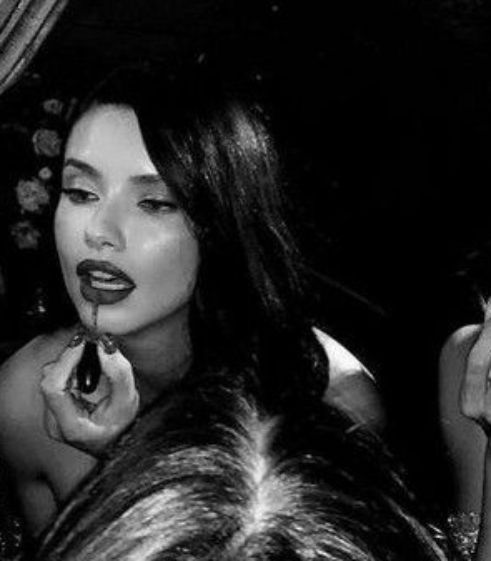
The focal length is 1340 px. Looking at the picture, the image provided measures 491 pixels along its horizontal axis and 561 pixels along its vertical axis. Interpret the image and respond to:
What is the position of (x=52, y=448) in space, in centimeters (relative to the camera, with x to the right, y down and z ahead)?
(-15, 13, 105)

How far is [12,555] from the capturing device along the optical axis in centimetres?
108

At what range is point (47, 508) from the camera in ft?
3.50

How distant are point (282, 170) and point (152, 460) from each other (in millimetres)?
238

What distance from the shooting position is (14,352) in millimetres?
1038

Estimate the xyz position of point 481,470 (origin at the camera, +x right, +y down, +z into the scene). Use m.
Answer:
(0.16, 0.13, 0.90)

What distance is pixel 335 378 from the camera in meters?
0.92

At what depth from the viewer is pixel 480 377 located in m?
0.87

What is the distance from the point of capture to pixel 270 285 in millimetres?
927

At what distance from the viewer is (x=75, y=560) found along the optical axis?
2.22 ft

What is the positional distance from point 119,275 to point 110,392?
10 centimetres

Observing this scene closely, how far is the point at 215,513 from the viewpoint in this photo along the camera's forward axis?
65 cm

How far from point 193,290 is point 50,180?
135mm

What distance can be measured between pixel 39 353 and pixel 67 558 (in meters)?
0.35

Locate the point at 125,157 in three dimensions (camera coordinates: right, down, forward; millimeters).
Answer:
(-83, -85, 929)

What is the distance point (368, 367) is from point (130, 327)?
0.18 m

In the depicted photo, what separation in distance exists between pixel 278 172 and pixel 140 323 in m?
0.17

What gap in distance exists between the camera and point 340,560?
0.63 metres
